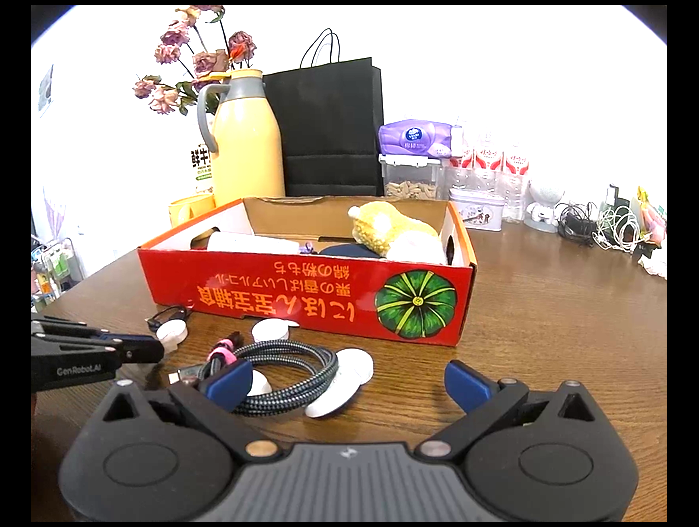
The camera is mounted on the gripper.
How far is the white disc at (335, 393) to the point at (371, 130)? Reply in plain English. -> Best guess: 0.488 metres.
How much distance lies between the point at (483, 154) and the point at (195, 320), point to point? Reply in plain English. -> The distance is about 0.576 metres.
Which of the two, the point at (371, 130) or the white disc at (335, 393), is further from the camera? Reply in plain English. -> The farther one is the point at (371, 130).
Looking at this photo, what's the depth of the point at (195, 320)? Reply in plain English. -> Roughly 0.261 metres.
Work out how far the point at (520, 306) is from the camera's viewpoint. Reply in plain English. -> 0.272 metres.
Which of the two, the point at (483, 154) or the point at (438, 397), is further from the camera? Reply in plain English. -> I'd go with the point at (483, 154).
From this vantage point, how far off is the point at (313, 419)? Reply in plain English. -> 0.168 metres.
